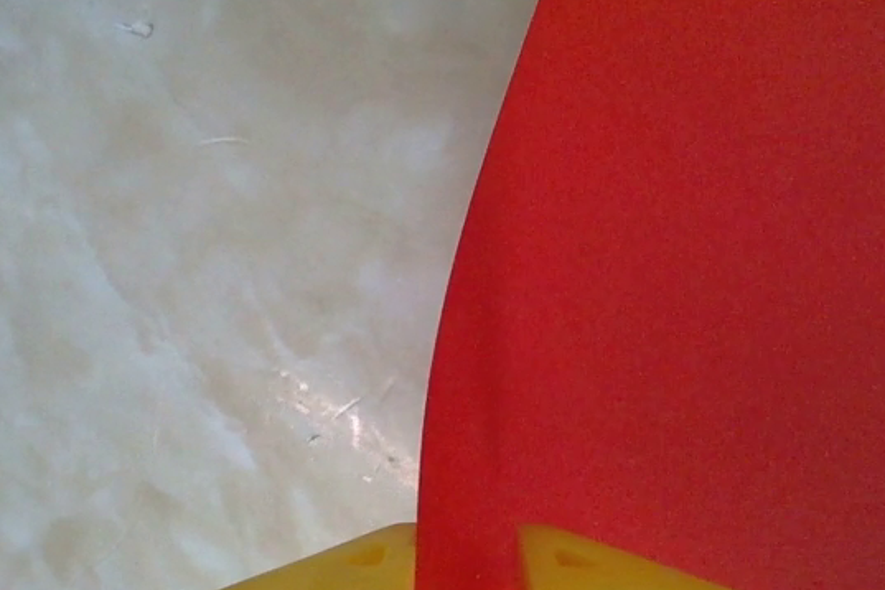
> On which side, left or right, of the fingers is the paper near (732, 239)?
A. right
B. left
A
